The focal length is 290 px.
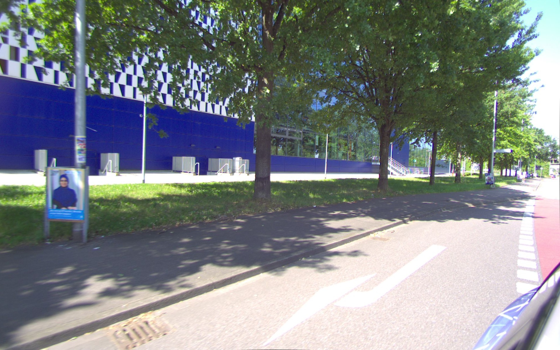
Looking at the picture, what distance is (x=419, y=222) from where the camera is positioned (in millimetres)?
8530

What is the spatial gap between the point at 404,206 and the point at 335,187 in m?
6.78

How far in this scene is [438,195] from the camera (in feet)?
51.7

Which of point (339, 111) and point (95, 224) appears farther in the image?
point (339, 111)

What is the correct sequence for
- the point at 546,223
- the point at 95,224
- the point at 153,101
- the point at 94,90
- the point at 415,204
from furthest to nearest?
the point at 415,204, the point at 546,223, the point at 94,90, the point at 153,101, the point at 95,224

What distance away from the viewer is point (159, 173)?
65.1 feet

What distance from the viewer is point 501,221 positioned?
9040 mm

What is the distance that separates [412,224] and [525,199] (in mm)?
13401

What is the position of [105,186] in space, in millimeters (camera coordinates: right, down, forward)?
(-6620, 550, 11246)

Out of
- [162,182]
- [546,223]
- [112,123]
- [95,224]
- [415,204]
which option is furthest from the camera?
[112,123]

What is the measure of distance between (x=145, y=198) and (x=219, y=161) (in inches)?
532

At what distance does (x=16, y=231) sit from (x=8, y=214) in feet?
6.50

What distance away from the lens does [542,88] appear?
1044 inches

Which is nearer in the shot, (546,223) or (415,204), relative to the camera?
(546,223)

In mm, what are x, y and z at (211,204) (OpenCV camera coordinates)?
(-2054, 1005, 9237)

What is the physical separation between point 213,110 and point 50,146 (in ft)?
38.0

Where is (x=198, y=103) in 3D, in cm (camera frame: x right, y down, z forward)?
(-205, -173, 761)

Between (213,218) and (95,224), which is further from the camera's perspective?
(213,218)

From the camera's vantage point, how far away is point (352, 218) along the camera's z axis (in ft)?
27.8

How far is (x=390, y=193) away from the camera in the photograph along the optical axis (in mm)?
15929

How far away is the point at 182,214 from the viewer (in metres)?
7.44

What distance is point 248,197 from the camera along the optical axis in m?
10.6

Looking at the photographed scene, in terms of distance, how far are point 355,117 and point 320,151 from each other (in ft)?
132
